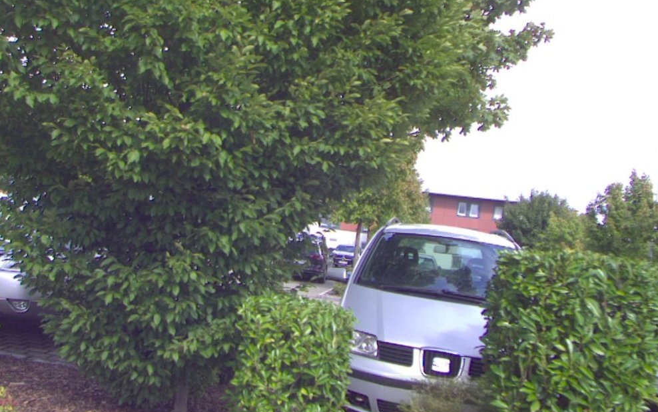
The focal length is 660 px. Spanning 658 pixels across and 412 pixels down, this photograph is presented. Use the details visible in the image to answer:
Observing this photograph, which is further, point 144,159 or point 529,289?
point 529,289

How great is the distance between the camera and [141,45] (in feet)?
9.18

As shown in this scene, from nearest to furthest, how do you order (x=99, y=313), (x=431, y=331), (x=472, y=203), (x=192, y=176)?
(x=192, y=176) → (x=99, y=313) → (x=431, y=331) → (x=472, y=203)

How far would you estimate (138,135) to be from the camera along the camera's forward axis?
2957 mm

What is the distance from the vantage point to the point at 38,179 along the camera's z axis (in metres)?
3.61

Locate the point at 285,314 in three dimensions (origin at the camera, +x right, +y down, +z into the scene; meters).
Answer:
(-0.23, 0.53, 3.35)

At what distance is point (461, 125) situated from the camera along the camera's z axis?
28.4 feet

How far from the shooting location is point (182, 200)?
3.37m

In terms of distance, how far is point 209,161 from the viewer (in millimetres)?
3087

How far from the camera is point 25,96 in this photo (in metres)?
2.83

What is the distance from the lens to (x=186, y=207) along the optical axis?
339 centimetres

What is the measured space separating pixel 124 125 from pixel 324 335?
142cm

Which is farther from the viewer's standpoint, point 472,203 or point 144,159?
point 472,203

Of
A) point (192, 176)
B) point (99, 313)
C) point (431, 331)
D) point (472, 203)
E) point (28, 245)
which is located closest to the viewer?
point (192, 176)

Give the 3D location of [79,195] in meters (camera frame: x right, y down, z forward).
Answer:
(-1.35, -0.06, 3.42)

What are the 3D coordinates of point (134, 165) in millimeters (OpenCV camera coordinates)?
(-887, -181, 2905)

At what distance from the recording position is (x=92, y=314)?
3.86 meters

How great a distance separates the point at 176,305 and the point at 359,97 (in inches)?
57.7

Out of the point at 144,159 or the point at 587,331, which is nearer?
the point at 144,159

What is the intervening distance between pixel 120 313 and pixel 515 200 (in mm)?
71718

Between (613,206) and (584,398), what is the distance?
37153mm

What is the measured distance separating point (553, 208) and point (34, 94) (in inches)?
2571

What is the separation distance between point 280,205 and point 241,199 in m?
0.33
